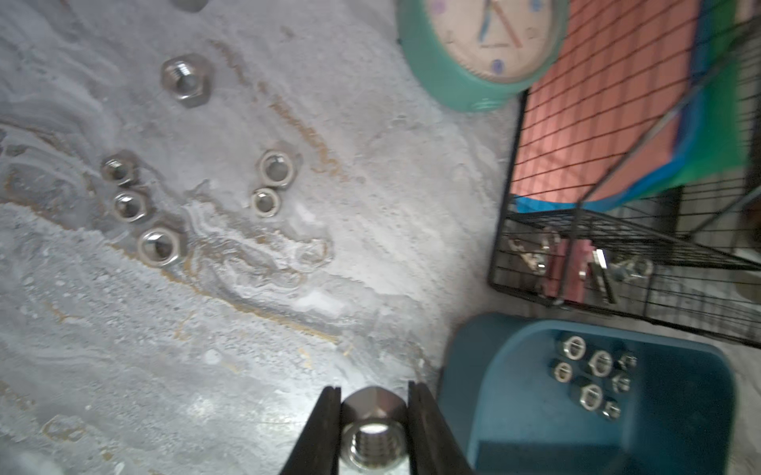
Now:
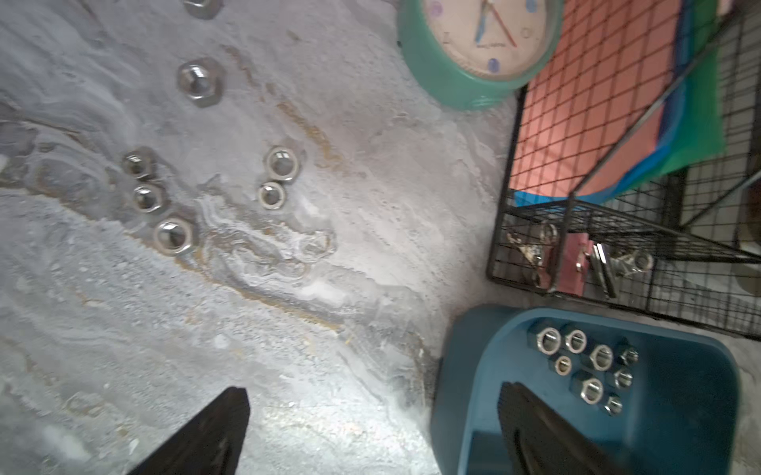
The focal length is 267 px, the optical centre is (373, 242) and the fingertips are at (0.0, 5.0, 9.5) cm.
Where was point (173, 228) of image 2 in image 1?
[159, 237]
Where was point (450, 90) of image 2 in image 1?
[451, 91]
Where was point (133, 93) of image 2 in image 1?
[112, 91]
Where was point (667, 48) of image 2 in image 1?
[683, 54]
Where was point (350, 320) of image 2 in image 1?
[349, 331]
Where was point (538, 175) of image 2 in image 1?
[542, 182]
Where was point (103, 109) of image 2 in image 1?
[79, 109]
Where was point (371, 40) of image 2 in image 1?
[370, 37]
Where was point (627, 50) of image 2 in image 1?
[639, 55]
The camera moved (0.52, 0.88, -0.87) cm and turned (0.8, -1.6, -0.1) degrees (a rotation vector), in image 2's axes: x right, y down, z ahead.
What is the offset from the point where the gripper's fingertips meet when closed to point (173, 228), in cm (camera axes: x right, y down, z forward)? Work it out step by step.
In image 1: (159, 237)
Lens distortion: small
Corrected for the turn = (159, 237) rotated by (-0.8, 1.6, 0.1) degrees = (171, 240)
Parallax in y = 240 − 228 = 12 px
Pixels from centre = 240 − 242 = -2 px
Depth = (focal length × move down − pixels from centre × move ahead) / parallax = (267 × 0.88 − (-2) × (-0.87)) / 12 = (234.96 − 1.74) / 12 = 233.22 / 12 = 19.4 cm
Right of the camera = (x − centre x) × depth / focal length = (173 − 373) × 19.4 / 267 = -14.5 cm
Down from the camera = (y − centre y) × depth / focal length = (228 − 242) × 19.4 / 267 = -1.0 cm
From the fingertips = (right, down, depth) − fingertips = (-14.5, -1.0, 19.4) − (0.0, 5.0, 9.5) = (-14.5, -6.0, 9.9) cm
Would the fingertips close on that exact spot? no
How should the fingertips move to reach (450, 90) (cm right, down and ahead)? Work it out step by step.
In image 1: (451, 91)
Lens distortion: small
Corrected for the turn = (451, 91) rotated by (-0.8, 1.6, 0.1) degrees = (459, 95)
Parallax in x = 459 − 450 = 9 px, too small to triangulate
Estimated depth ≈ 20.8 cm
Right of the camera ≈ 6.0 cm
Down from the camera ≈ -11.2 cm
From the fingertips = (right, down, depth) − fingertips = (6.0, -11.2, 20.8) − (0.0, 5.0, 9.5) = (6.0, -16.2, 11.3) cm
Would the fingertips close on that exact spot? no
